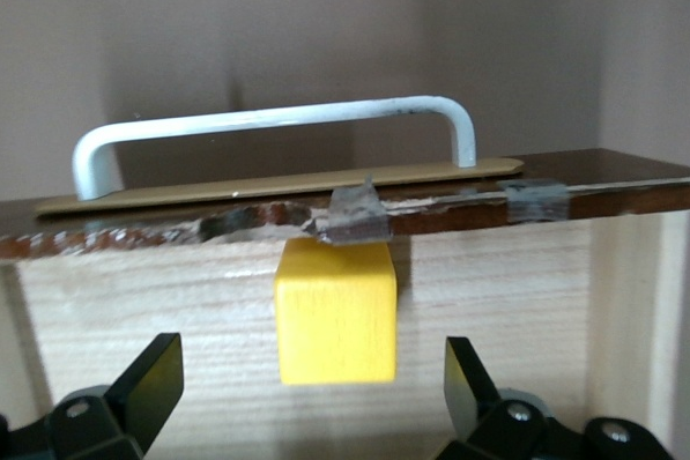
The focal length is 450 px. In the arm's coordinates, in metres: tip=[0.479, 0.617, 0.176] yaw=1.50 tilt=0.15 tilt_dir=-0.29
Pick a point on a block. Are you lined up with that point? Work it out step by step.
Block: at (335, 291)
Where the gripper would land: (321, 318)
Gap right in the picture ~ 0.005 m
Gap up in the picture ~ 0.012 m
Picture right, in the arm's axes = (cos(yaw), sin(yaw)) = (cos(1.50), sin(1.50)) = (0.071, 0.997)
Picture up, in the arm's axes = (-sin(yaw), cos(yaw)) = (-0.997, 0.071)
Move = gap right * picture right + gap up * picture up = 0.005 * (0.071, 0.997) + 0.012 * (-0.997, 0.071) = (-0.012, 0.006) m
Target = tip + move = (0.479, 0.617) + (-0.012, 0.006) = (0.467, 0.623) m
Distance to move = sqrt((-0.012)**2 + 0.006**2) = 0.013 m
Lined up (within 0.02 m)? 0.013 < 0.02, so yes
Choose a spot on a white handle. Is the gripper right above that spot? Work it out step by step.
White handle: at (94, 182)
Where the gripper would land: (321, 318)
Gap right in the picture ~ -0.098 m
Gap up in the picture ~ 0.053 m
Picture right, in the arm's axes = (cos(yaw), sin(yaw)) = (cos(1.50), sin(1.50)) = (0.071, 0.997)
Picture up, in the arm's axes = (-sin(yaw), cos(yaw)) = (-0.997, 0.071)
Move = gap right * picture right + gap up * picture up = -0.098 * (0.071, 0.997) + 0.053 * (-0.997, 0.071) = (-0.060, -0.094) m
Target = tip + move = (0.479, 0.617) + (-0.060, -0.094) = (0.419, 0.523) m
Distance to move = sqrt((-0.060)**2 + (-0.094)**2) = 0.112 m
Lined up (within 0.02 m)? 0.112 >= 0.02, so no
